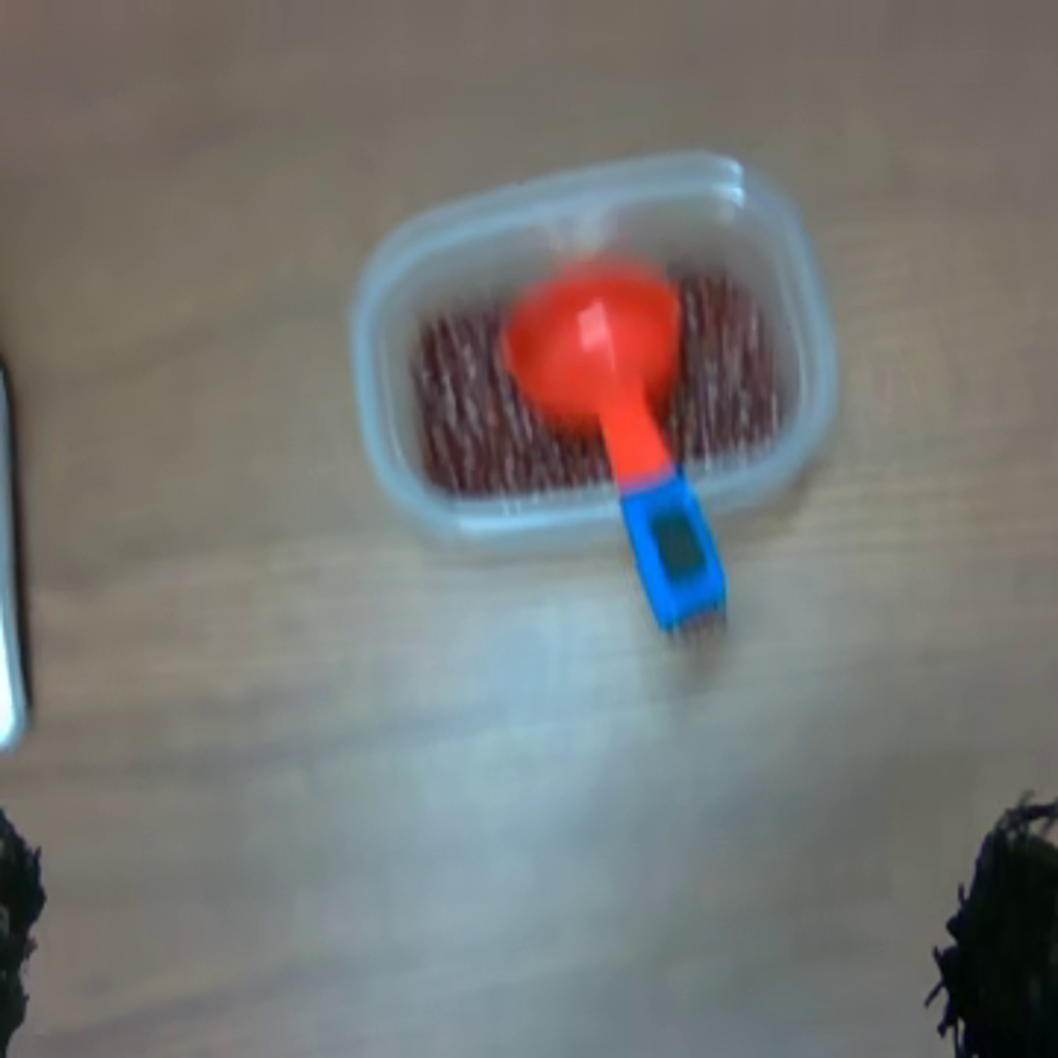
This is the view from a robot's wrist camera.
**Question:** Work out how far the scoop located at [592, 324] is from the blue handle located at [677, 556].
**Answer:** ~0.105 meters

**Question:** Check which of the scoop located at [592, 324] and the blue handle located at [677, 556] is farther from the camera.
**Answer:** the scoop

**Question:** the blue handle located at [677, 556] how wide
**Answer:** ~0.023 meters

